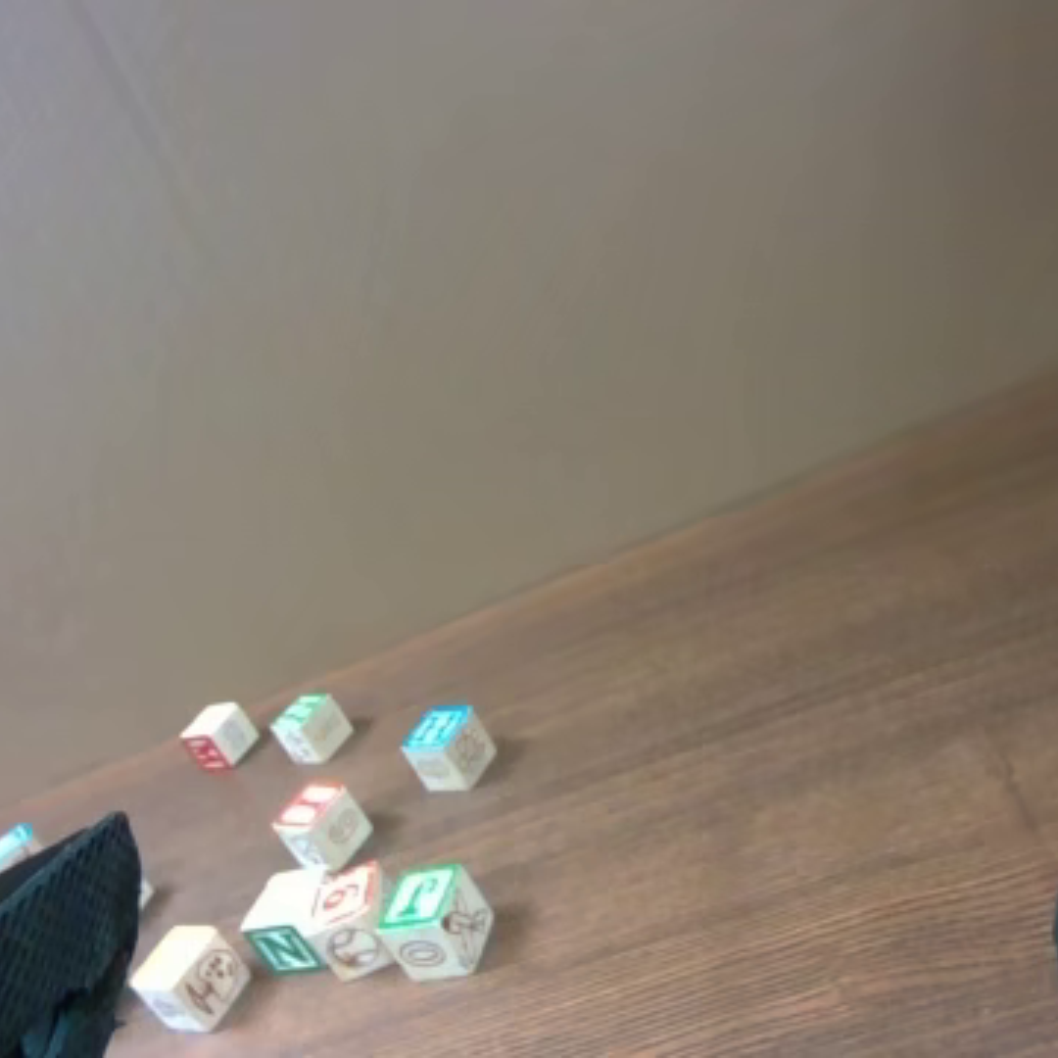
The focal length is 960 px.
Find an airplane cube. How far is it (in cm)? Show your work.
Pixel: (436, 921)
Opposite edges: (427, 867), (443, 977)
Apparent span = sqrt((443 - 427)^2 + (977 - 867)^2) = 111 px
Actual span: about 4.1 cm
Depth = focal length * actual span / apparent span = 960 * 4.1 / 111 = 35.5 cm
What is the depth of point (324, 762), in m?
0.565
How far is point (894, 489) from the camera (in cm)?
55.3
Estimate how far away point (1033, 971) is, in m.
0.268
